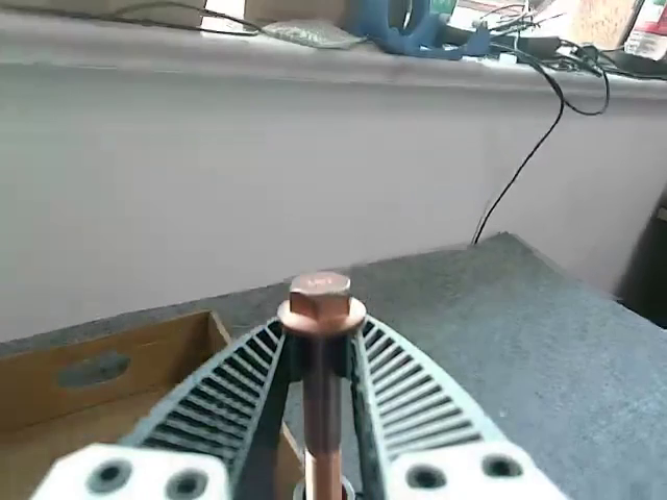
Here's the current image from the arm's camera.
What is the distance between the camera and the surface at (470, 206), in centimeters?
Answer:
roughly 68 centimeters
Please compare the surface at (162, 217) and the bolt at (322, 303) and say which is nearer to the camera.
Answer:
the bolt at (322, 303)
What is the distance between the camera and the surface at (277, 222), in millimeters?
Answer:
roughly 504 millimeters
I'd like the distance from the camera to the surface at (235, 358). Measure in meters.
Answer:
roughly 0.10 meters
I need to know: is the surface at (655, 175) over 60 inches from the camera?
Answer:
no
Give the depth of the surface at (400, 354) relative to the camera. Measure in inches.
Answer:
roughly 4 inches
